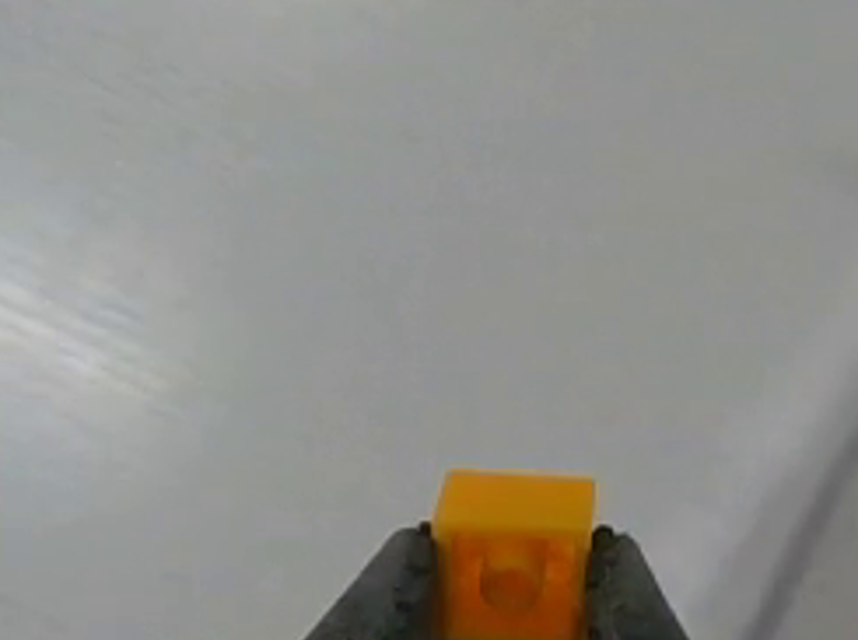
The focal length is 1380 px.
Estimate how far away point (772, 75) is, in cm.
29.6
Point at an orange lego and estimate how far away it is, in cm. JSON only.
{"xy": [509, 529], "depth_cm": 13.2}
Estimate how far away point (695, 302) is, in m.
0.305
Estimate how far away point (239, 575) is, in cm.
31.9
